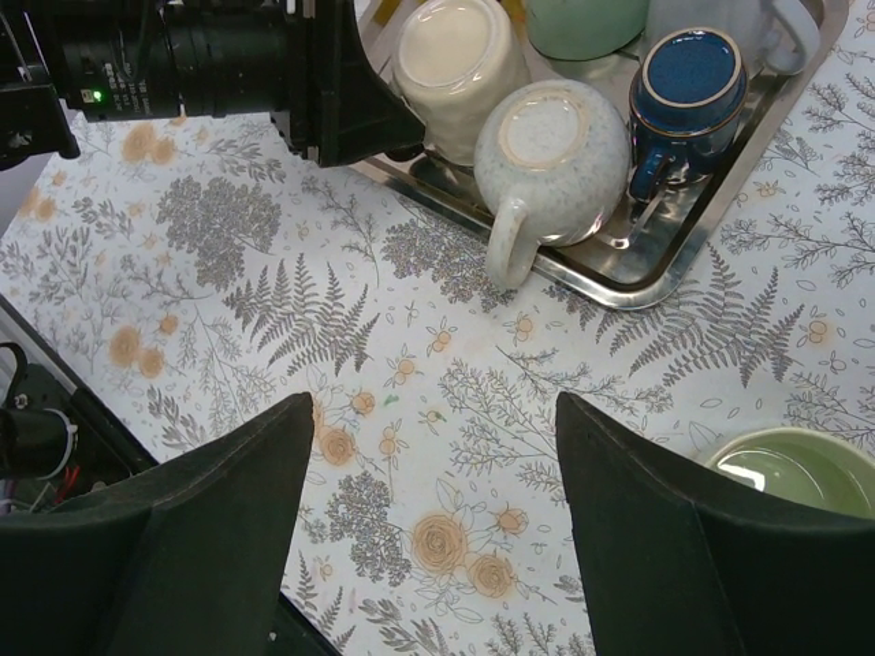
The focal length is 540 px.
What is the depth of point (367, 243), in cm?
44.1
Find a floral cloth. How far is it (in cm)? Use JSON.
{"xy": [211, 276], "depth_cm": 49.2}
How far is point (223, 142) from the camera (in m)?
0.520
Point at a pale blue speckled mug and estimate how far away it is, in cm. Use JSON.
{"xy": [551, 156], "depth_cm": 30.3}
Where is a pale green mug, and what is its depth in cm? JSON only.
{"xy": [579, 30], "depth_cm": 38.3}
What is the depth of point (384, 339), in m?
0.419
